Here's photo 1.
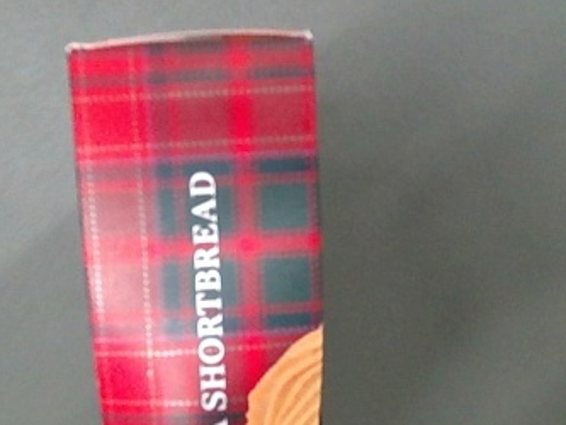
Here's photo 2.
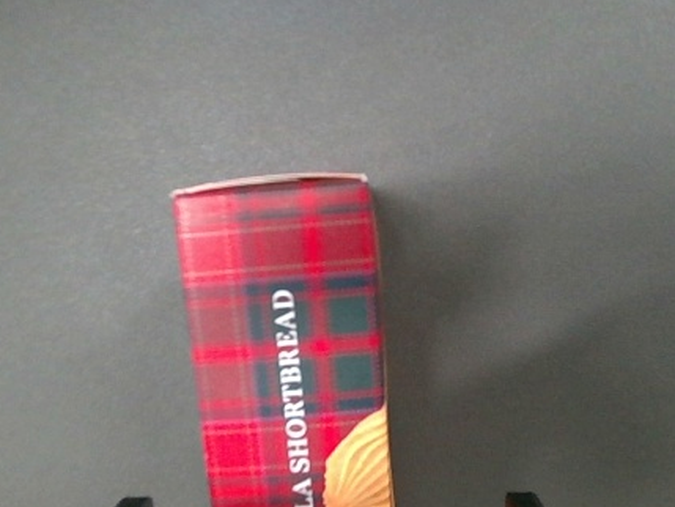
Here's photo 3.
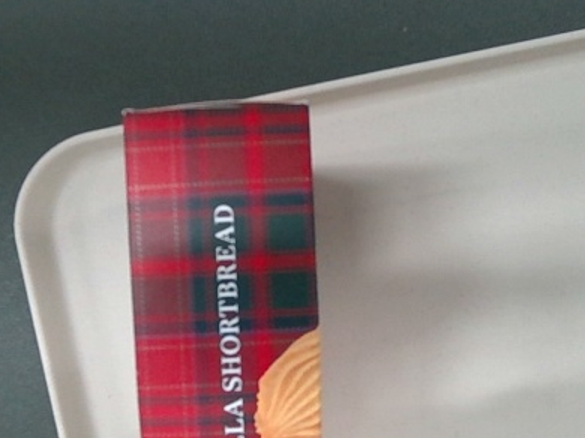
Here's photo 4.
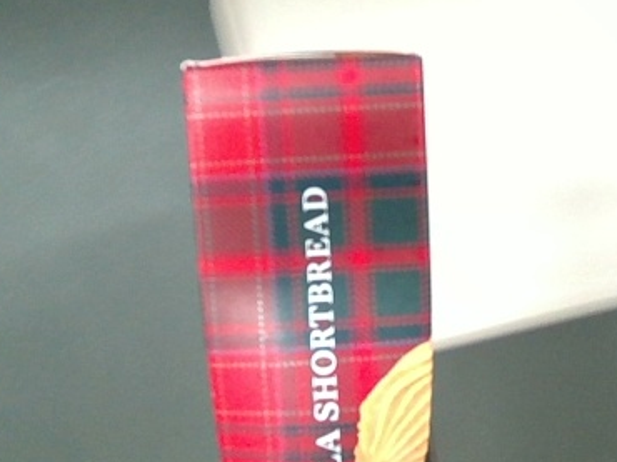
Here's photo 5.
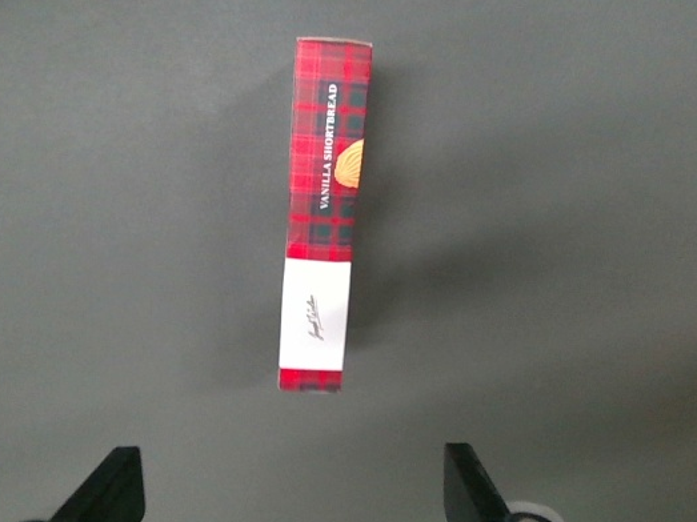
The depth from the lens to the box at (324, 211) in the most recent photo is 11.9 inches.
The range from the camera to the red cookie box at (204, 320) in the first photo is 4.3 inches.
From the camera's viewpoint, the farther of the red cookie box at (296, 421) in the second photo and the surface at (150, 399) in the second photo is the surface at (150, 399) in the second photo.
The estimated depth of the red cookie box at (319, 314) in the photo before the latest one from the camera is 4.3 inches.
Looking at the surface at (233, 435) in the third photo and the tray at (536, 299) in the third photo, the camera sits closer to the surface at (233, 435) in the third photo.
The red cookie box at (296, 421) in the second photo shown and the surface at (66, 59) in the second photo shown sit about 6.5 inches from each other.
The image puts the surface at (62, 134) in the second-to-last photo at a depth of 16.5 inches.
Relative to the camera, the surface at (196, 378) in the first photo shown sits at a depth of 4.3 inches.
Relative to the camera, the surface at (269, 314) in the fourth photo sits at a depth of 4.3 inches.
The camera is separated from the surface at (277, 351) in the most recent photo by 16.8 inches.
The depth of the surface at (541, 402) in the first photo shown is 12.8 inches.
